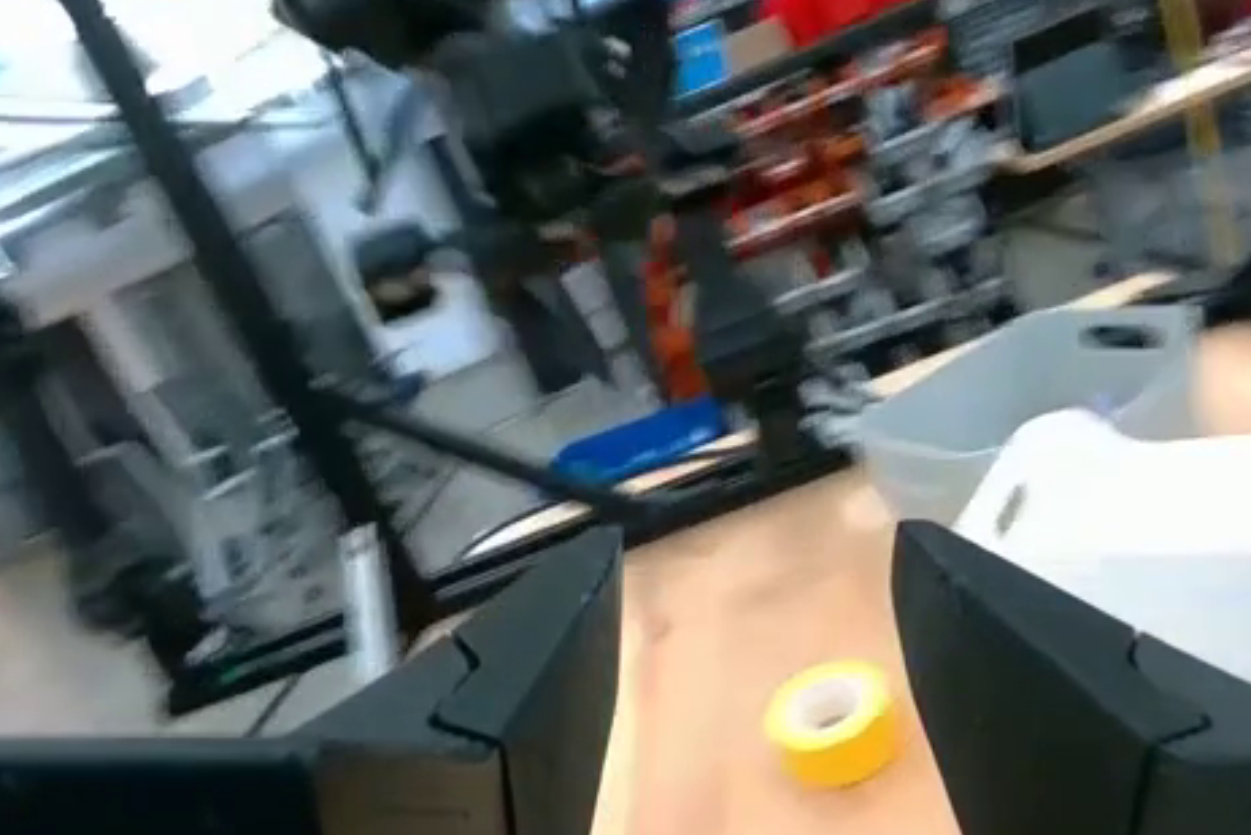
<question>Which half of the photo should I crop off to remove the yellow tape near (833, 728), left or right?</question>
<answer>Right.</answer>
<question>A crop window starts centred on the image; to bring it closer to the yellow tape, should it slide left or right?</question>
<answer>Right.</answer>
